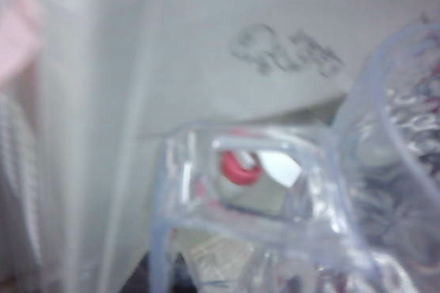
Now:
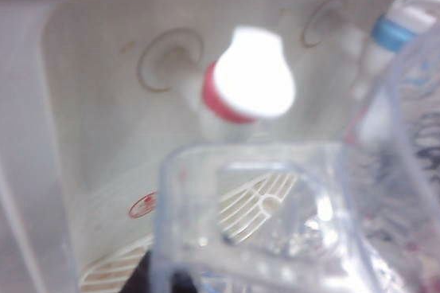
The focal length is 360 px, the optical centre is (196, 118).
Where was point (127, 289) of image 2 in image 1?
on the gripper
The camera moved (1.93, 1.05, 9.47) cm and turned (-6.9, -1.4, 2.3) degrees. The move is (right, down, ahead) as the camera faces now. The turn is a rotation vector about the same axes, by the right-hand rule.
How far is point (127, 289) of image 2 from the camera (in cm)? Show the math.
Match in image 1: it moves with the camera, so can't triangulate
Depth by eye: about 7.9 cm
